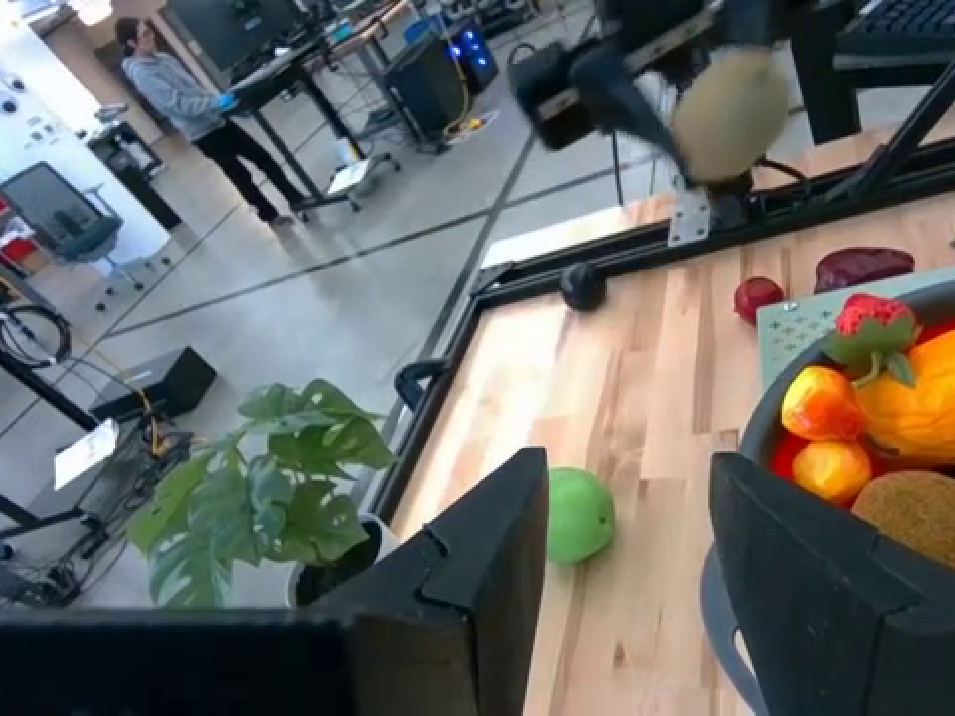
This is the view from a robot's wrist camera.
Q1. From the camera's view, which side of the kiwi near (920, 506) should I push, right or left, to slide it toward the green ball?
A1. Right

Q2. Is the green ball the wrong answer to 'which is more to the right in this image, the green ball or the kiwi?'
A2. Yes

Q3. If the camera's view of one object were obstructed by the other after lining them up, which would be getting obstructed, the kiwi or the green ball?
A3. The green ball

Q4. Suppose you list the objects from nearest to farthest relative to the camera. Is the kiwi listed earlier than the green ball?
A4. Yes

